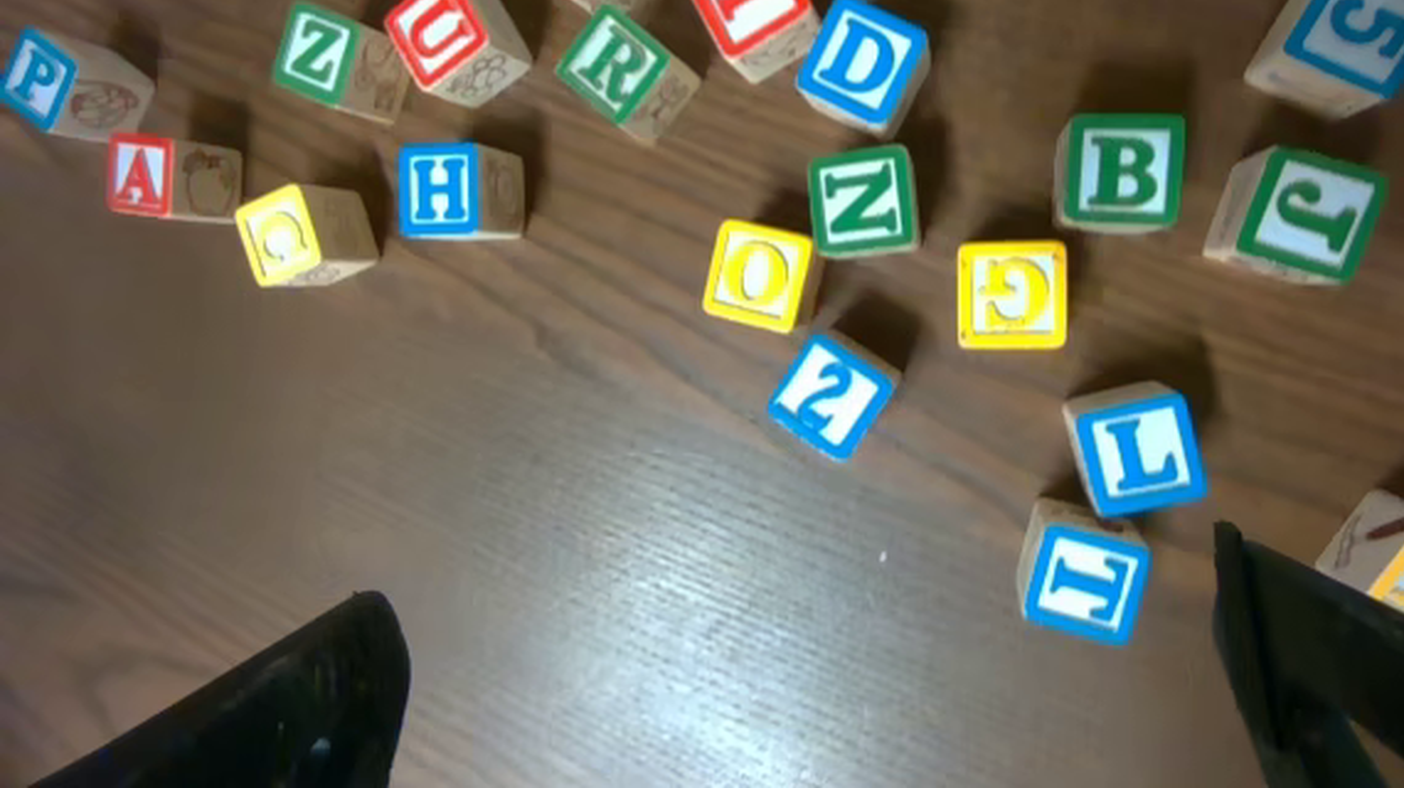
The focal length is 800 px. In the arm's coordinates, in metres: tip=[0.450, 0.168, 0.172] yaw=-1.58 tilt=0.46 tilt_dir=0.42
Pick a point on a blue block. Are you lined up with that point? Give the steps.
Blue block: at (833, 392)
Where the gripper would land: (890, 437)
Offset right in the image ≈ -0.014 m
Offset up in the image ≈ 0.017 m
Image right, in the arm's axes = (cos(yaw), sin(yaw)) = (cos(-1.58), sin(-1.58)) = (-0.009, -1.000)
Image up, in the arm's axes = (-sin(yaw), cos(yaw)) = (1.000, -0.009)
Move = offset right * image right + offset up * image up = -0.014 * (-0.009, -1.000) + 0.017 * (1.000, -0.009) = (0.017, 0.014) m
New position = tip + move = (0.450, 0.168) + (0.017, 0.014) = (0.467, 0.182) m
Distance to move = sqrt(0.017^2 + 0.014^2) = 0.022 m
Lined up (within 0.02 m)? 0.022 >= 0.02, so no
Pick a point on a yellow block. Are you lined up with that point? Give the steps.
Yellow block: at (1011, 272)
Where the gripper would land: (890, 437)
Offset right in the image ≈ 0.037 m
Offset up in the image ≈ 0.052 m
Image right, in the arm's axes = (cos(yaw), sin(yaw)) = (cos(-1.58), sin(-1.58)) = (-0.009, -1.000)
Image up, in the arm's axes = (-sin(yaw), cos(yaw)) = (1.000, -0.009)
Move = offset right * image right + offset up * image up = 0.037 * (-0.009, -1.000) + 0.052 * (1.000, -0.009) = (0.052, -0.037) m
New position = tip + move = (0.450, 0.168) + (0.052, -0.037) = (0.502, 0.131) m
Distance to move = sqrt(0.052^2 + (-0.037)^2) = 0.064 m
Lined up (within 0.02 m)? 0.064 >= 0.02, so no
